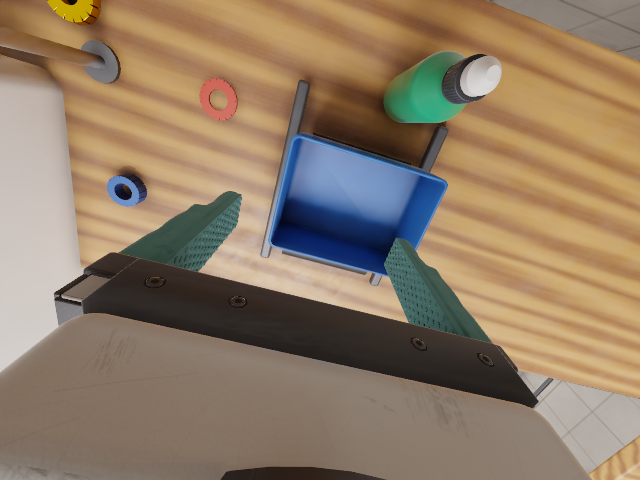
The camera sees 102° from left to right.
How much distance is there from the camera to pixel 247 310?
6.5 cm

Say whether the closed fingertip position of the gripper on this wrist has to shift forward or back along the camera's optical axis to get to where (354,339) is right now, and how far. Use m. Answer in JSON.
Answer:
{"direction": "back", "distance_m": 0.119}

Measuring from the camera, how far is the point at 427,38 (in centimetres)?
36.2

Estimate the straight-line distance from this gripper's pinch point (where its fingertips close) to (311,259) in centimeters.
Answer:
28.7

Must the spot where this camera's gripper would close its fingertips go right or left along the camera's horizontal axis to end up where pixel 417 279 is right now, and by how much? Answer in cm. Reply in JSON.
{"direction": "right", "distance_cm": 5.5}

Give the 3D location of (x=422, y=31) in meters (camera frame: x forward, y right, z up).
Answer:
(0.359, 0.142, 0.288)

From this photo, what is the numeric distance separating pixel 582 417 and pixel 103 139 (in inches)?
96.43

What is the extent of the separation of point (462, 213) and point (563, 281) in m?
0.274

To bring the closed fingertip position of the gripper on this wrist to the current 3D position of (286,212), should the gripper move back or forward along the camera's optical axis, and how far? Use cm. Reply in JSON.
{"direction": "forward", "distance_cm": 24.1}

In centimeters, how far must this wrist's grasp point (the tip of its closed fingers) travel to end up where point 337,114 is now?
28.9

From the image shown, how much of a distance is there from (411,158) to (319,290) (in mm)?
303

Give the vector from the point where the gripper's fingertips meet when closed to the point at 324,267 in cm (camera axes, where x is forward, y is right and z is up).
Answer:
(33.0, 1.1, -6.1)

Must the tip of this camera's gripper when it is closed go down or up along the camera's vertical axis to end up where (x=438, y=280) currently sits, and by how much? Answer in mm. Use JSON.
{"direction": "down", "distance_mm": 28}

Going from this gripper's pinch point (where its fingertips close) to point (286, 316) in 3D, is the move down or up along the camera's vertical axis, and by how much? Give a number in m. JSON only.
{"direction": "down", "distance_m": 0.026}

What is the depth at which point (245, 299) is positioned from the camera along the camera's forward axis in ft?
0.224

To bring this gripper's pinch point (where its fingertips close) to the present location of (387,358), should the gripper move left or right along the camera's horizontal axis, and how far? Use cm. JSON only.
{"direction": "right", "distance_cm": 1.9}

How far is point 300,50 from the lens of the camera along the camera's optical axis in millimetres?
369

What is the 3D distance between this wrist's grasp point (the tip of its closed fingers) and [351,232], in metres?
0.261

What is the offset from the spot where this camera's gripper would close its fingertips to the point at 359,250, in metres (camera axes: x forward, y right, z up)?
(0.237, 0.066, -0.023)

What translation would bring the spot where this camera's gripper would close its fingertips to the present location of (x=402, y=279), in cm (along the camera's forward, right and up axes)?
(-2.8, 5.2, -3.0)
